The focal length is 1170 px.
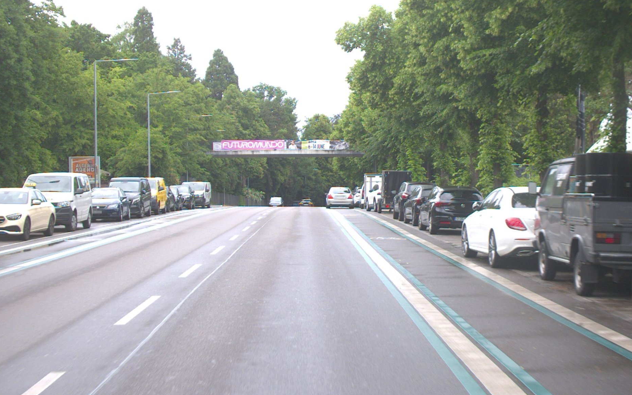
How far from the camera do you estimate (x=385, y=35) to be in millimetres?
57780

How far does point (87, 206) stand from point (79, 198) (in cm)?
86

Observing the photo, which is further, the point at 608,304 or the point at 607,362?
the point at 608,304

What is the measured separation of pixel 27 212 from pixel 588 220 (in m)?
20.1

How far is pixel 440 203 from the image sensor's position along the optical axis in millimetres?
34327

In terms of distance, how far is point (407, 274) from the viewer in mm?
18455

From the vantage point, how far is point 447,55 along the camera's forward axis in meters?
43.2

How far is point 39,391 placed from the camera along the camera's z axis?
27.2 ft

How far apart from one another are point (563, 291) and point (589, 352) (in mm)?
5687

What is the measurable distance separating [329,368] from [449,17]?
1330 inches

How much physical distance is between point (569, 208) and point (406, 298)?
11.9 feet

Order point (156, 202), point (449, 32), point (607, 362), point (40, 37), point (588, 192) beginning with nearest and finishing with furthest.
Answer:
point (607, 362), point (588, 192), point (449, 32), point (156, 202), point (40, 37)

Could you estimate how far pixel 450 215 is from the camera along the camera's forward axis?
34.4m

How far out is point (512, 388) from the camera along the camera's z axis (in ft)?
27.9

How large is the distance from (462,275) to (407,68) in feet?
128

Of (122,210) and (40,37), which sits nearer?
(122,210)

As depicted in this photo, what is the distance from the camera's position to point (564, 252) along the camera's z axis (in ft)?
58.5

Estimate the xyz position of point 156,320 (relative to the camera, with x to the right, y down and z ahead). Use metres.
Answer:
(-1.66, 1.28, 12.22)

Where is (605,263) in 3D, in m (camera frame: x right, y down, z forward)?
(3.83, 0.87, 15.45)

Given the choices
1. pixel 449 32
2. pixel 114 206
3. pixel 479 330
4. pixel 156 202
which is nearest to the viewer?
pixel 479 330

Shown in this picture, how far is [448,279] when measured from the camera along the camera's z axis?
17837mm

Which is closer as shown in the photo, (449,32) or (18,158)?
(449,32)

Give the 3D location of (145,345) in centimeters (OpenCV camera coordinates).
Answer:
(-154, 133, 1056)
